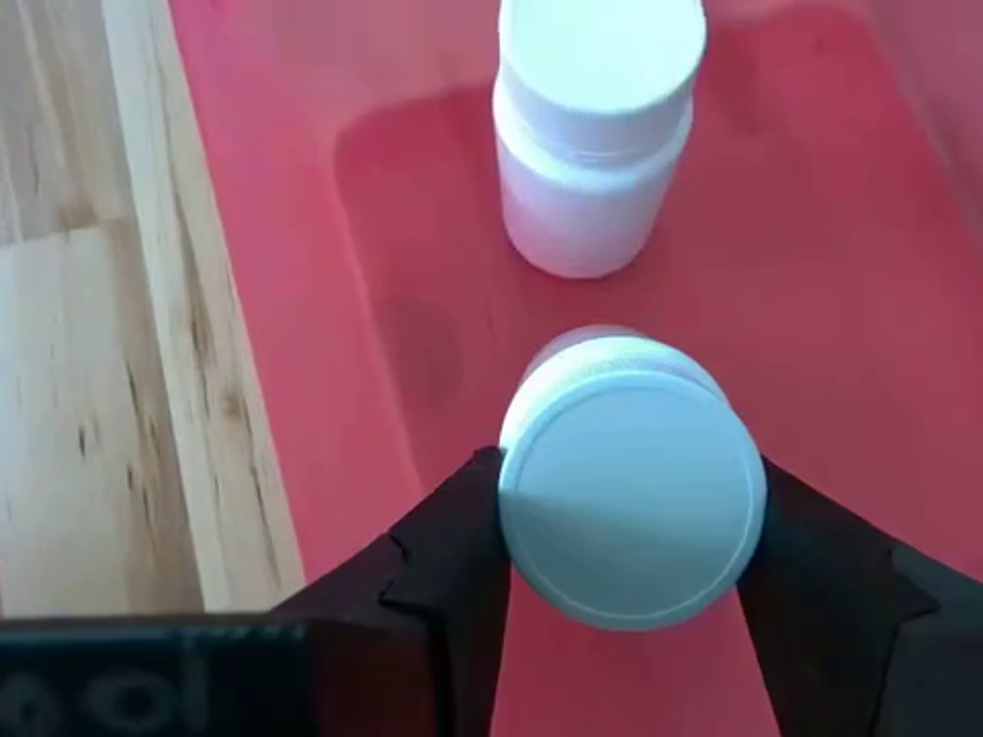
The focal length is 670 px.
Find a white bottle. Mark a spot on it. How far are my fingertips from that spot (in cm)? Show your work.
Where the fingertips would meet: at (632, 491), depth ~ 11.0 cm
White bottle: at (599, 54), depth ~ 11.1 cm
Ahead = object depth - fingertip depth = 11.1 - 11.0 = 0.1 cm
Right of the fingertips ~ -0.5 cm
Down from the fingertips ~ -7.3 cm
Distance = sqrt(ahead**2 + right**2 + down**2) = sqrt(0.1**2 + (-0.5)**2 + (-7.3)**2) = 7.3 cm
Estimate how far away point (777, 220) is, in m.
0.184
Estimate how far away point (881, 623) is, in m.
0.063
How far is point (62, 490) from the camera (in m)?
0.160
